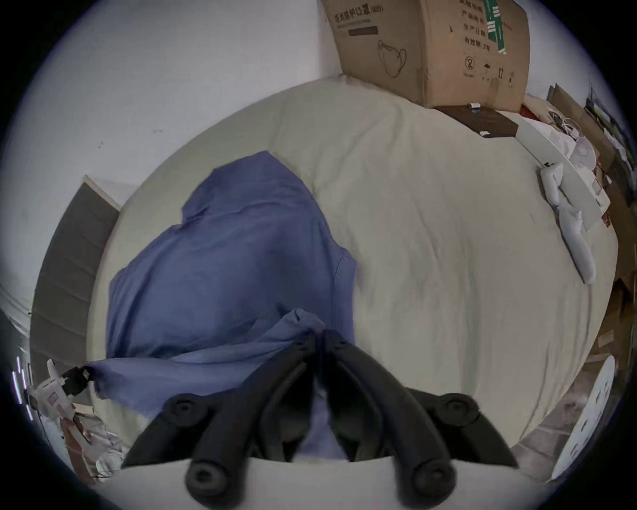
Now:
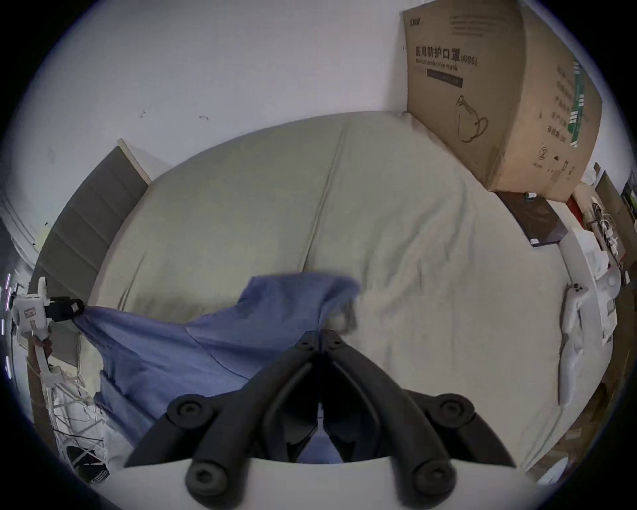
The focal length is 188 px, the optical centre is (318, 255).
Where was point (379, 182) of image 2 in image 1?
[317, 124]
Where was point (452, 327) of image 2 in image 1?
[414, 202]
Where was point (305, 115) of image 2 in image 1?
[249, 102]
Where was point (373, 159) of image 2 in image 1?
[311, 111]
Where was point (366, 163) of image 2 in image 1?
[305, 116]
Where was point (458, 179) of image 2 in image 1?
[392, 105]
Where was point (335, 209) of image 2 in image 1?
[281, 151]
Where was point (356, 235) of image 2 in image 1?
[301, 161]
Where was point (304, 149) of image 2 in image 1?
[251, 124]
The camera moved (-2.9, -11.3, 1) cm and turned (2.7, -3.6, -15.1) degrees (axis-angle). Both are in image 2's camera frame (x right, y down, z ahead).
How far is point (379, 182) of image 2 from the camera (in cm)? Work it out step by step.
In image 1: (317, 124)
Lens distortion: too large to triangulate
Depth by eye ≈ 35.1 cm
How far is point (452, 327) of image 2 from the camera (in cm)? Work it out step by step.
In image 1: (414, 202)
Lens distortion: too large to triangulate
Depth by eye ≈ 19.1 cm
